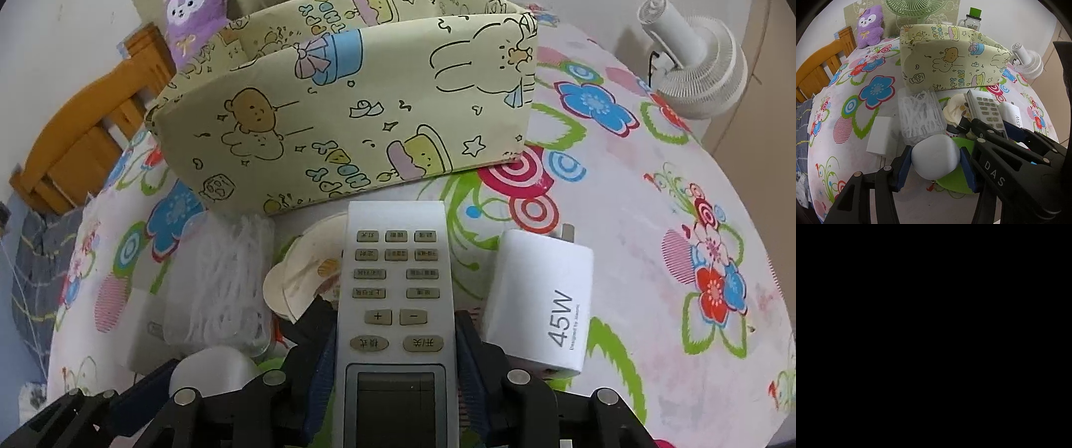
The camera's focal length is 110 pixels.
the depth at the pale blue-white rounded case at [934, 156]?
101 mm.
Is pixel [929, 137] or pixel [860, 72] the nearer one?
Pixel [929, 137].
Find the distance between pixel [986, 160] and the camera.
59 mm.
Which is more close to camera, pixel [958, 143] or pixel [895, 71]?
Pixel [958, 143].
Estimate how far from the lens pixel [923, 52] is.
109 mm.
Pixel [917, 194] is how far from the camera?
109 mm.
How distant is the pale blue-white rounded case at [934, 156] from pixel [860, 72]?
295 mm.
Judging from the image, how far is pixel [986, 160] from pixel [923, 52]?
128 mm.
